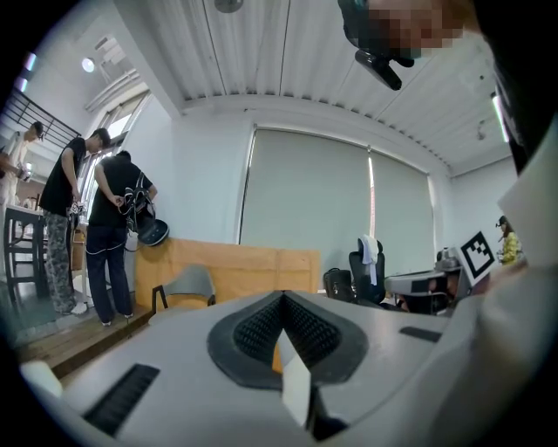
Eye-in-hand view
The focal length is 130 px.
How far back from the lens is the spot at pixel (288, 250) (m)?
1.21m
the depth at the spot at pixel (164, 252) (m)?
1.08m
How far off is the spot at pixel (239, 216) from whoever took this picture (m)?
1.39m
